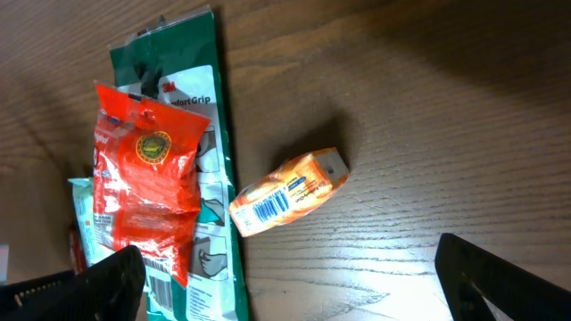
**From the camera's view, which side of the long dark green pouch, right or left, is farther from the gripper?
(A) right
(B) left**
(B) left

**If I poke the left side of the long dark green pouch, as seen in the image, does it move closer to the packet at (x=277, y=201)?
(A) no
(B) yes**
(B) yes

**Cropping away the upper part of the picture bit by bit, which of the packet at (x=277, y=201) or the long dark green pouch is the last to remain?
(A) the packet
(B) the long dark green pouch**
(A) the packet

**A curtain is lowered over the photo from its top edge. Which of the long dark green pouch or the packet at (x=277, y=201) gets covered first?
(A) the packet
(B) the long dark green pouch**
(B) the long dark green pouch

**Would tapping the red snack bag at (x=149, y=132) from the left move it closer to the middle of the image?
(A) no
(B) yes**
(B) yes

